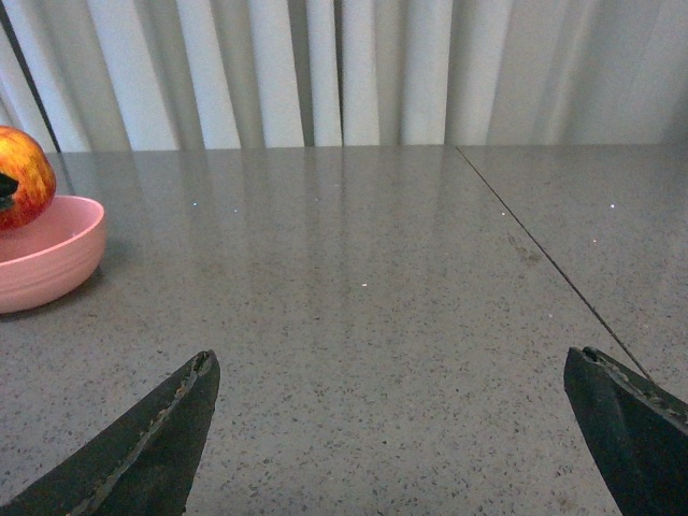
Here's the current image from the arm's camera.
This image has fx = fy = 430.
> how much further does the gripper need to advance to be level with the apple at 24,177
Around 9.0 inches
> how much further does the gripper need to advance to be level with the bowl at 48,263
Around 6.9 inches
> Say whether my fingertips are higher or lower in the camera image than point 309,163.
Lower
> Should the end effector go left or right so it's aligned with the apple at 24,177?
Left
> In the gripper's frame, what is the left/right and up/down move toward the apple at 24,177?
Left by 9.8 inches, down by 1.3 inches
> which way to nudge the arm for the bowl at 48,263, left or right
Left
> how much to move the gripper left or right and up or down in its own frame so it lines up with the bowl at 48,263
Left by 8.3 inches, down by 3.0 inches
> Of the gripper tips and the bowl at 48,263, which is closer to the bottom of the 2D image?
The gripper tips
